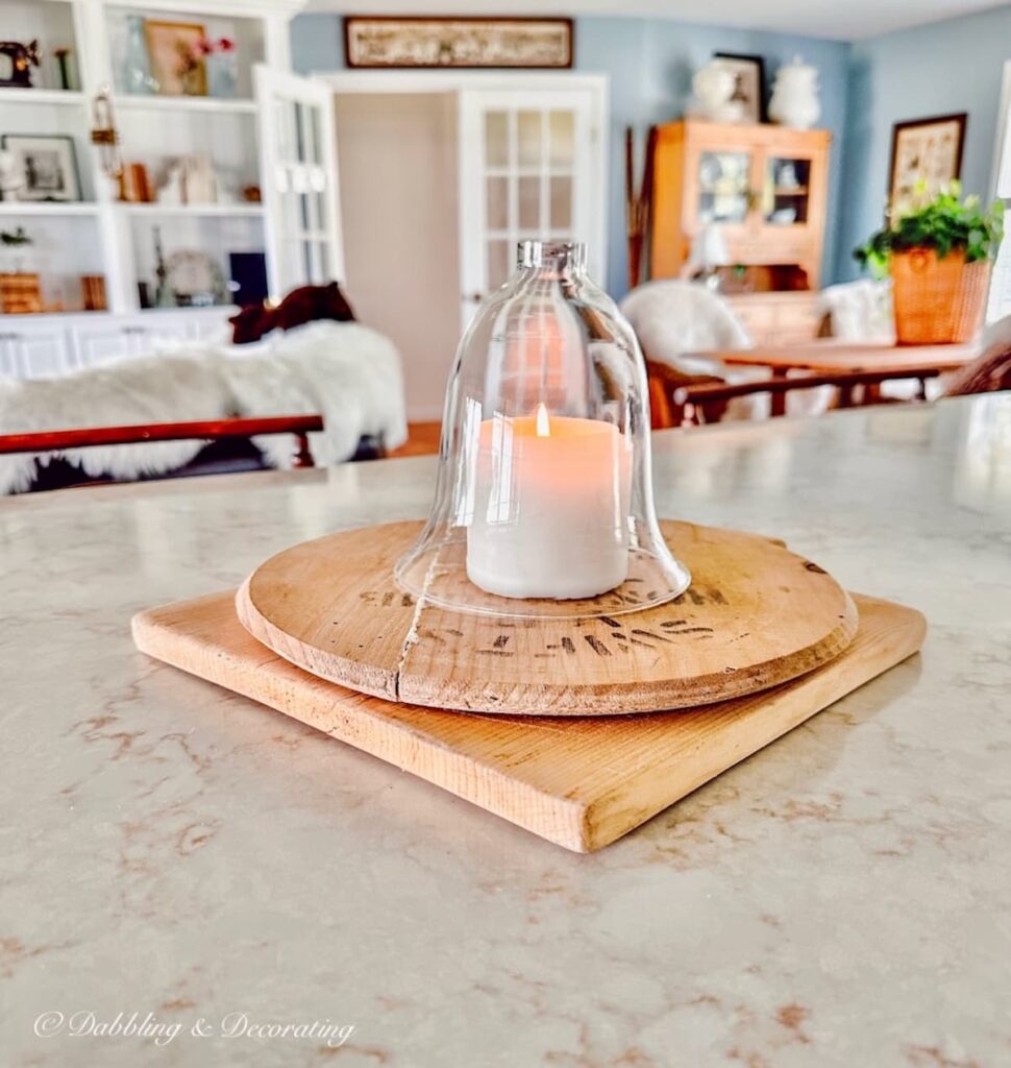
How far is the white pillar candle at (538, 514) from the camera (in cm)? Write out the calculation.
Opposite edges: (543, 404), (543, 599)
Actual size ~ 10.4 cm
Size in the image = 599 - 404 = 195 px
Focal length ~ 960 px
Distance = focal length * actual size / size in the image = 960 * 10.4 / 195 = 51.2 cm
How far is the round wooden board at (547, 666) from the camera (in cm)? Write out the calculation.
Opposite edges: (238, 619), (857, 619)
Actual size ~ 29.6 cm
Size in the image = 857 - 238 = 619 px
Distance = focal length * actual size / size in the image = 960 * 29.6 / 619 = 45.9 cm
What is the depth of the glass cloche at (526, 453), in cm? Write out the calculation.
Opposite edges: (542, 240), (542, 619)
Actual size ~ 22.4 cm
Size in the image = 619 - 240 = 379 px
Distance = focal length * actual size / size in the image = 960 * 22.4 / 379 = 56.7 cm
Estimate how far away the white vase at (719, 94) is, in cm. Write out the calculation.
Opposite edges: (716, 60), (716, 120)
Actual size ~ 32.6 cm
Size in the image = 120 - 60 = 60 px
Distance = focal length * actual size / size in the image = 960 * 32.6 / 60 = 521.6 cm
